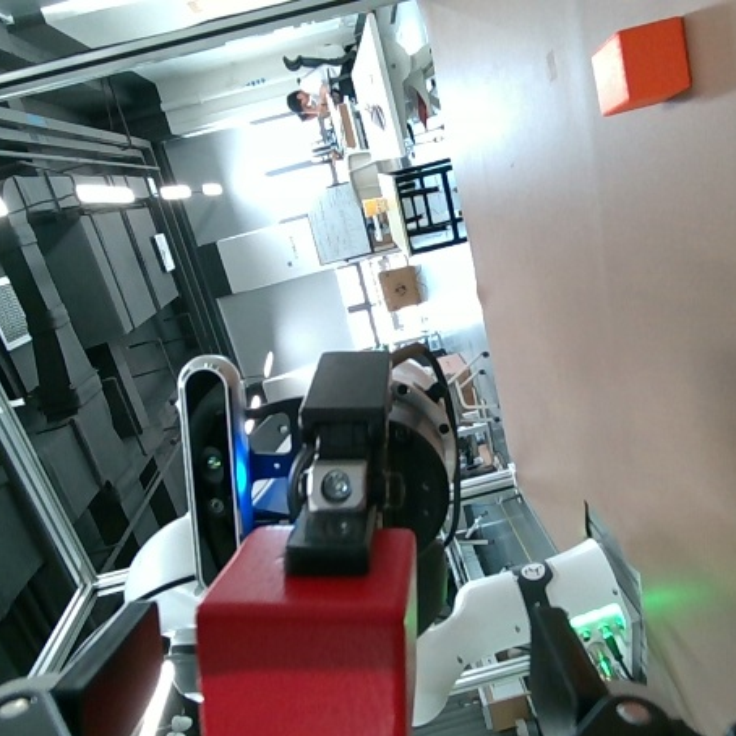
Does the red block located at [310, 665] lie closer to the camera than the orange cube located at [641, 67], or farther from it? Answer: closer
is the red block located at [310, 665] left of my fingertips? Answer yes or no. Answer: yes
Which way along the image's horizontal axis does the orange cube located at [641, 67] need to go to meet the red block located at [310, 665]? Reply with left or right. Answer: left
